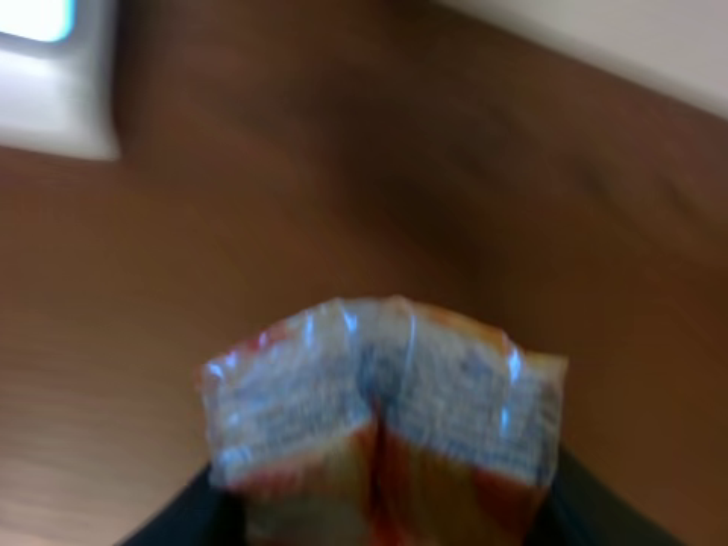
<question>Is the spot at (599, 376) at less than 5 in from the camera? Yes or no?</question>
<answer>no</answer>
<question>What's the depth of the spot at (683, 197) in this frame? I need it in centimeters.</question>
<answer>36.0 cm</answer>
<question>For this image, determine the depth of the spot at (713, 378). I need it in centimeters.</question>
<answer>36.4 cm</answer>
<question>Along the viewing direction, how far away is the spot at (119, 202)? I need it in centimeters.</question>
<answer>25.0 cm</answer>
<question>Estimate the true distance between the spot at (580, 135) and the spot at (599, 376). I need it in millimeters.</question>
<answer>167 mm</answer>
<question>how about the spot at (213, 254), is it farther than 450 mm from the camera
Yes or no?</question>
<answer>no</answer>
